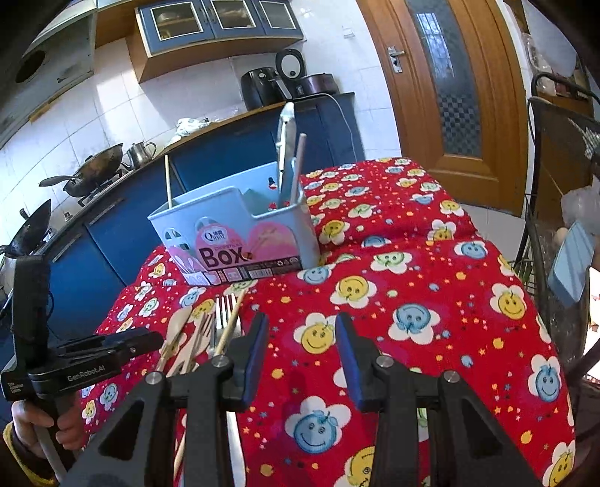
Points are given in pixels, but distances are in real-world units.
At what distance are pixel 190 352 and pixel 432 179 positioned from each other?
16.45 inches

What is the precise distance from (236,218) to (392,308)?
162mm

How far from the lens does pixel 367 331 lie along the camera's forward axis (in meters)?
0.158

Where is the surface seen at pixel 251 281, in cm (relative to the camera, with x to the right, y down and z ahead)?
(-5.6, 2.4, 25.5)

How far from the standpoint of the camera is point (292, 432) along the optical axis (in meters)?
0.112

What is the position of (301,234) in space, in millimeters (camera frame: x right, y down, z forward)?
(1, -26, 228)

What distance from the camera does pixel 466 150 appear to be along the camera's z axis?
976 mm

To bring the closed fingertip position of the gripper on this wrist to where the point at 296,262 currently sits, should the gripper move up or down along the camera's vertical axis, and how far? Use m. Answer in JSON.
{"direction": "up", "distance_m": 0.034}

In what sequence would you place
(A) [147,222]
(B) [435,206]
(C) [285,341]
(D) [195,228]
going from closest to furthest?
(C) [285,341] → (D) [195,228] → (B) [435,206] → (A) [147,222]

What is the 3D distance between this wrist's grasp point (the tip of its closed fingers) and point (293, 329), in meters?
0.056

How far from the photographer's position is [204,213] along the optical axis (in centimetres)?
21.5

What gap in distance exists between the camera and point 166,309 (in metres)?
0.259

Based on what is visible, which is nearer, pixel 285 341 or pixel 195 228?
pixel 285 341

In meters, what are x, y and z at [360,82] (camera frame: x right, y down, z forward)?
(0.387, -1.153, 1.126)

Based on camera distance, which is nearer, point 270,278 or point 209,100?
point 270,278

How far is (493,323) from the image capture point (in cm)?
11.9

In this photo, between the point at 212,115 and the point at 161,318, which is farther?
the point at 212,115

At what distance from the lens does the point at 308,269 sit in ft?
0.779

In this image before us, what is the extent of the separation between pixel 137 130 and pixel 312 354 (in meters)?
1.359

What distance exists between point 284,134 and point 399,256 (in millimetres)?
172

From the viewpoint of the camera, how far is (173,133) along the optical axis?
101.0 cm

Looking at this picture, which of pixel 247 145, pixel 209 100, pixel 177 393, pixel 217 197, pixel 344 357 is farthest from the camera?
pixel 209 100

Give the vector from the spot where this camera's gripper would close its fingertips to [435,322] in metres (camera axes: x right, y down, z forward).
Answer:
(0.097, 0.009, 0.013)

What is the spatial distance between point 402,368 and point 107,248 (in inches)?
33.25

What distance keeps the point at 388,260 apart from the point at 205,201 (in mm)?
185

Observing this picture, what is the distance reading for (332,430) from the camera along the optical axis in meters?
0.107

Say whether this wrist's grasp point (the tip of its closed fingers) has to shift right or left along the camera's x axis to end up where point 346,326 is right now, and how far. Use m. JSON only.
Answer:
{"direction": "right", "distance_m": 0.021}
